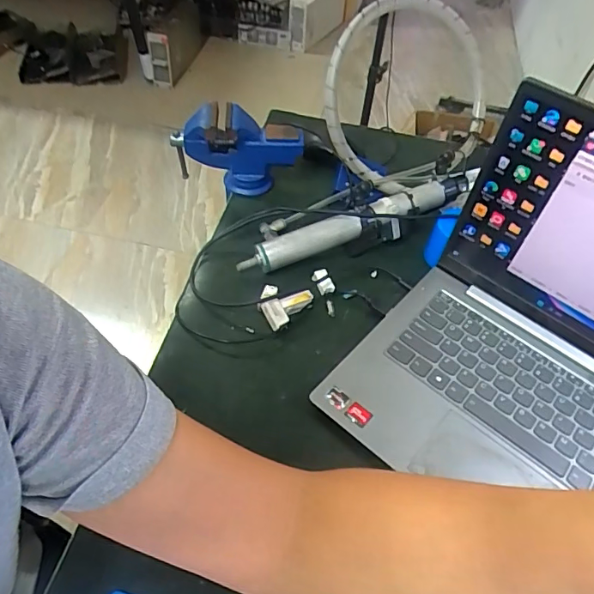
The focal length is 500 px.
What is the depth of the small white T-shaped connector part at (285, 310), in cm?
49.3
